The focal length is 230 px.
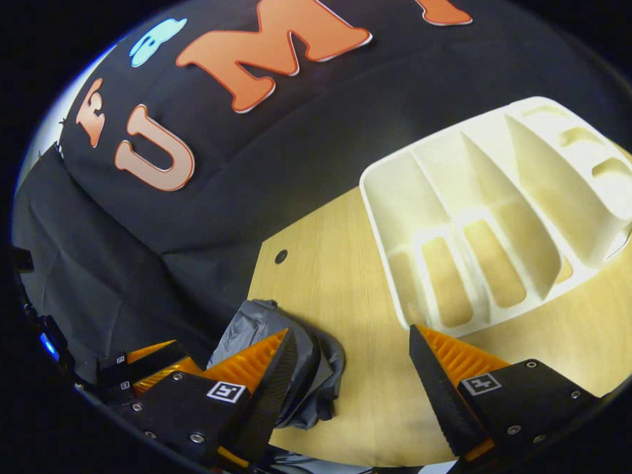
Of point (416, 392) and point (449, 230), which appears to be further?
point (449, 230)

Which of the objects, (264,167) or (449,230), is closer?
(449,230)

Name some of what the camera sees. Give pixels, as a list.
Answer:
- schoolbag (296, 327)
- white bookshelf (506, 199)

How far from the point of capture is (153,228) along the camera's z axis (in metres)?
0.729

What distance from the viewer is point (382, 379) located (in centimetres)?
27.3

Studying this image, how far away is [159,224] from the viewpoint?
28.35 inches

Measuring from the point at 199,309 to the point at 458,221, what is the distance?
112.2 centimetres

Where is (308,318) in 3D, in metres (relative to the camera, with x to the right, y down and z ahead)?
(-0.020, 0.197, 0.466)

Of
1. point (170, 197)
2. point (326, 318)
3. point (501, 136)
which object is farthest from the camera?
point (170, 197)

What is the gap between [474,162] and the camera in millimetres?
250

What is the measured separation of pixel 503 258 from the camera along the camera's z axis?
251 mm

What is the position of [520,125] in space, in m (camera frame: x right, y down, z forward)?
(0.259, -0.172, 0.171)

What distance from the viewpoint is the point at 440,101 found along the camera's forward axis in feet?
1.276

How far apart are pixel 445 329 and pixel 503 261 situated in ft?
0.472

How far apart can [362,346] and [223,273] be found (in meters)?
0.710

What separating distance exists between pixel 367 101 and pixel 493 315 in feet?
1.701

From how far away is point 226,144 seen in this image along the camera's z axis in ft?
1.669

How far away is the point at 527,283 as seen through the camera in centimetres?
20.2
